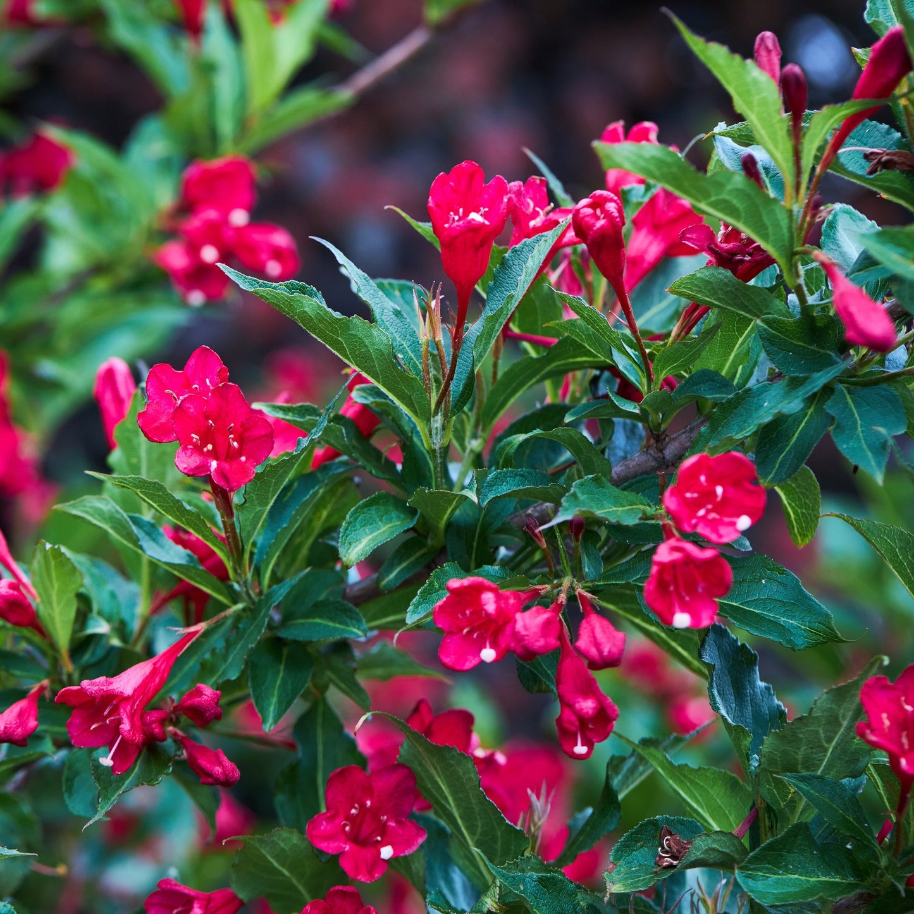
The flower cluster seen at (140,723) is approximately 4cm in width.
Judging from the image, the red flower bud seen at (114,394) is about 2cm long.
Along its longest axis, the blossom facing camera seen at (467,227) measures 4cm.
